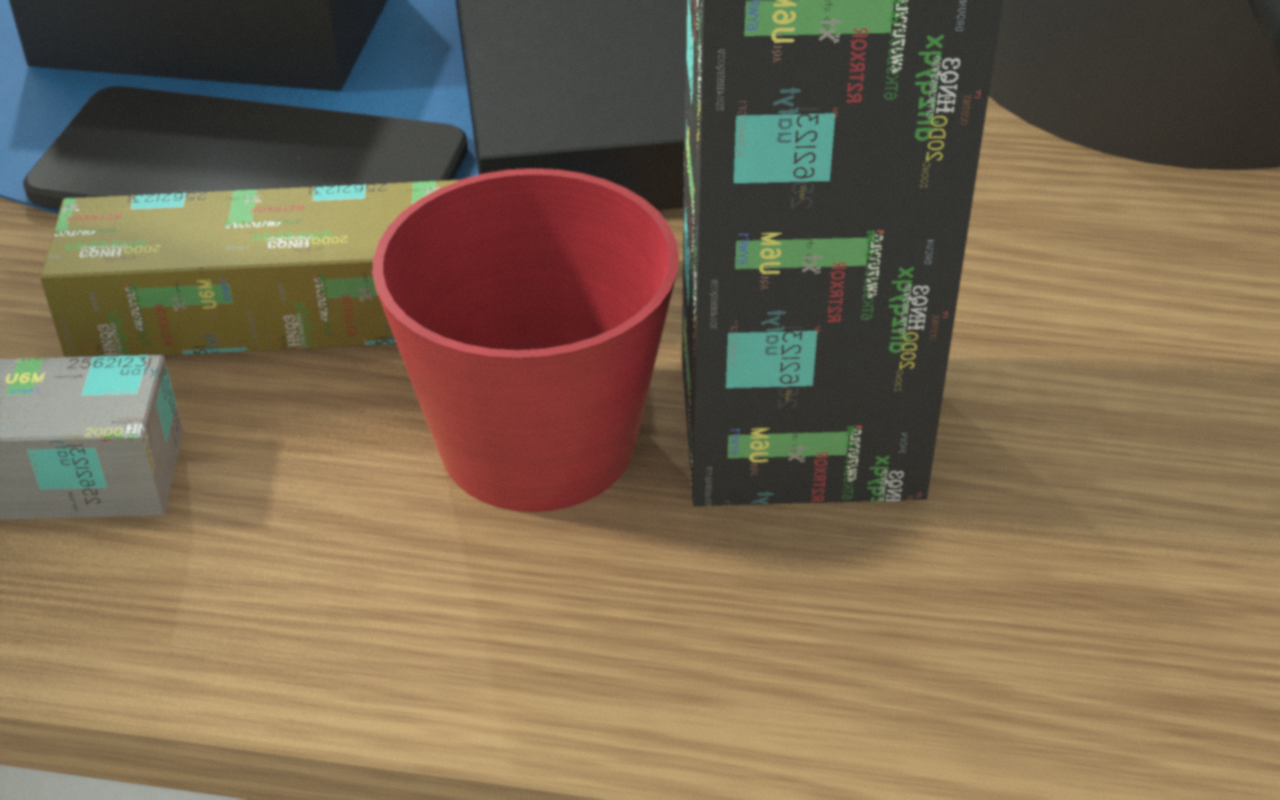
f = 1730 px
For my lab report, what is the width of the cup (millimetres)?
84mm
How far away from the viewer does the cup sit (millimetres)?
567mm
